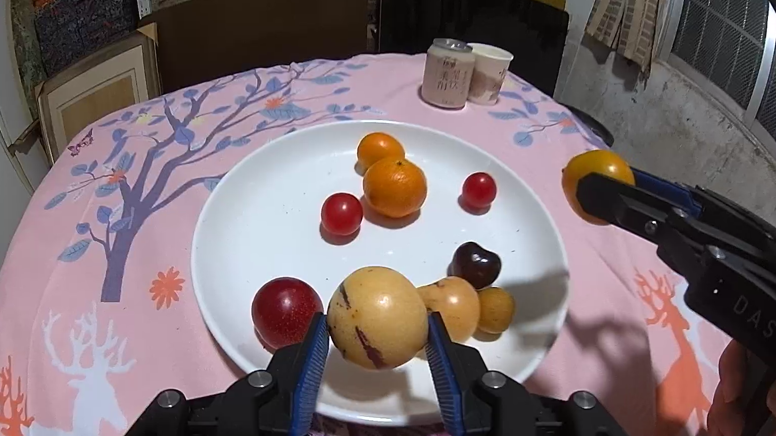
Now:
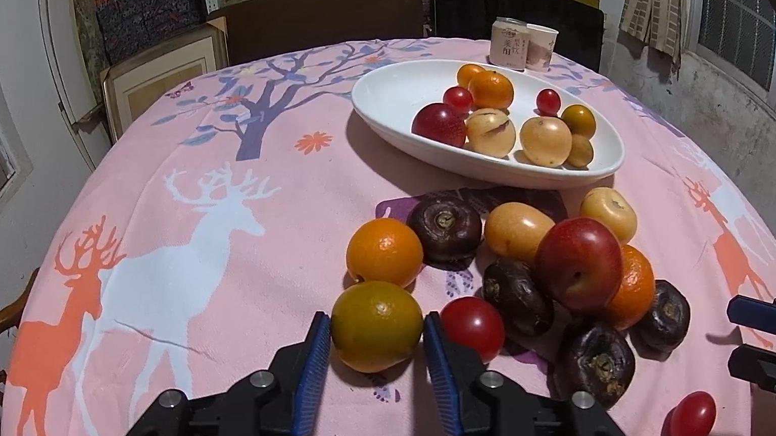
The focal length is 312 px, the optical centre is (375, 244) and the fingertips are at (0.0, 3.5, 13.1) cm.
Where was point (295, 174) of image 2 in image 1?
[148, 342]
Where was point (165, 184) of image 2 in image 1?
[44, 338]
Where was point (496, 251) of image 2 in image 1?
out of view
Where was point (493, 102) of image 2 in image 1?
[394, 209]
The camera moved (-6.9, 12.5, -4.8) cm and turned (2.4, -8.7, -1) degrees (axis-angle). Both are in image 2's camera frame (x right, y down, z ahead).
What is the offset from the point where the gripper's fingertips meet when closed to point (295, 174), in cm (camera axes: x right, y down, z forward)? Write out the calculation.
In image 1: (148, 342)
Lens distortion: too large to triangulate
Depth ~ 22.7 cm
Right of the camera ~ -6.1 cm
Down from the camera ~ -5.3 cm
From the fingertips = (right, down, depth) - fingertips = (-6.1, -5.3, 22.7) - (0.0, 3.5, 13.1) = (-6.1, -8.8, 9.6) cm
Would the fingertips close on that exact spot? no
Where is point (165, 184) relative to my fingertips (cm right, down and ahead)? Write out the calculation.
In image 1: (44, 338)
Lens distortion: too large to triangulate
Depth ~ 21.4 cm
Right of the camera ~ -17.5 cm
Down from the camera ~ -5.0 cm
From the fingertips = (right, down, depth) - fingertips = (-17.5, -5.0, 21.4) - (0.0, 3.5, 13.1) = (-17.5, -8.5, 8.3) cm
Would the fingertips close on that exact spot? no
